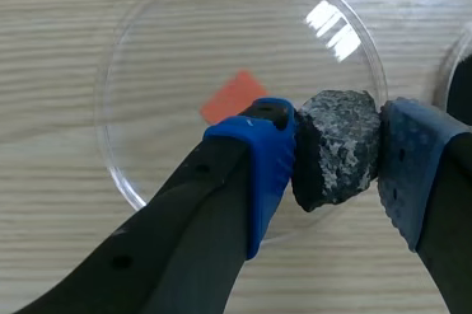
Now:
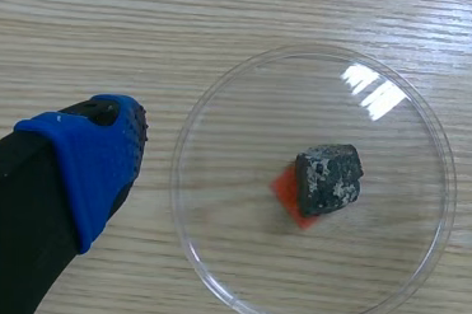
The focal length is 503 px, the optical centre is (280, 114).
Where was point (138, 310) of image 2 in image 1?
[81, 246]
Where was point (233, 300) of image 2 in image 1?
hidden
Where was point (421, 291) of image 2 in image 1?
[364, 198]
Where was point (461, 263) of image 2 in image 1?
hidden
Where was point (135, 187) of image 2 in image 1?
[64, 125]
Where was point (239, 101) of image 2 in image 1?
[162, 26]
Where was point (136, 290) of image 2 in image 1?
[78, 227]
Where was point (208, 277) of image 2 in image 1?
hidden
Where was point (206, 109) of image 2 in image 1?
[129, 39]
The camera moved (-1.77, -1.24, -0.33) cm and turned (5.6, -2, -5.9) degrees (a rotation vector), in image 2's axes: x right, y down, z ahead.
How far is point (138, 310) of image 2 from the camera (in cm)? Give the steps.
Same point in image 1: (81, 246)
Lens distortion: small
With the camera's turn undone = (81, 246) rotated by (-5.6, 2, 5.9) degrees = (80, 277)
Disparity in x = 80 - 138 = -58 px
Pixels from centre = 80 - 280 = -200 px
Depth = (focal length * move right - pixels from centre * move ahead) / disparity = (503 * (-1.77) - (-200) * (-0.33)) / (-58) = (-890.31 - 66) / (-58) = -956.31 / (-58) = 16.5 cm
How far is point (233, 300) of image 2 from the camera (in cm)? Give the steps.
Same point in image 1: hidden, so can't triangulate
Depth by eye ~ 16.9 cm
